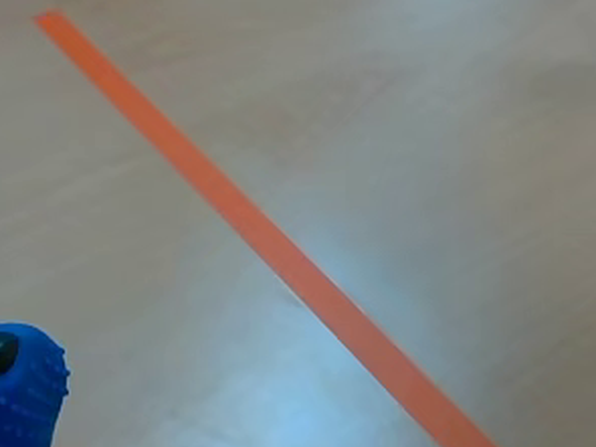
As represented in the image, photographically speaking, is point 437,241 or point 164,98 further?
point 164,98

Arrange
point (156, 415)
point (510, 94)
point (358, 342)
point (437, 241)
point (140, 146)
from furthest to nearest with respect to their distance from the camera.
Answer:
1. point (510, 94)
2. point (140, 146)
3. point (437, 241)
4. point (358, 342)
5. point (156, 415)

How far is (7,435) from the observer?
0.312ft

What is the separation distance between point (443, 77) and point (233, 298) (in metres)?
0.23

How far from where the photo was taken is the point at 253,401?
1.153ft

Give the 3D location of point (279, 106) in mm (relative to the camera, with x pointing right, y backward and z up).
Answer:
(-11, -502, 71)

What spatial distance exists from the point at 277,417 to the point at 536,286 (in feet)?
0.50

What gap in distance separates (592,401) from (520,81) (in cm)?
24.4

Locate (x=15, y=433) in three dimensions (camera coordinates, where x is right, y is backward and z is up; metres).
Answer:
(-0.035, -0.096, -0.026)

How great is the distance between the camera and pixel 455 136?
0.49 metres

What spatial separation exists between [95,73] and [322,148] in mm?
158

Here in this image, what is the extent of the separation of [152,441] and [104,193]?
0.16 metres

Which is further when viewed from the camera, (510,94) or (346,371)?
(510,94)

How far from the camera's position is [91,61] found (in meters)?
0.53

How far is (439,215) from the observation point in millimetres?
439

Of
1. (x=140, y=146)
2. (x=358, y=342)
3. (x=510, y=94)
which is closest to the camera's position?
(x=358, y=342)

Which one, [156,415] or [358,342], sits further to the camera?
[358,342]

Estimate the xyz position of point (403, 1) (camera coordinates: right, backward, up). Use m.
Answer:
(0.076, -0.592, 0.158)

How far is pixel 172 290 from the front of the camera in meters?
0.40

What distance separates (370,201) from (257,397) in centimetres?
14.1

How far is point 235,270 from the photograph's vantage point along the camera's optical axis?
1.333 feet

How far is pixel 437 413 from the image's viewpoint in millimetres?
349

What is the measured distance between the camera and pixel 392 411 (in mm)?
349
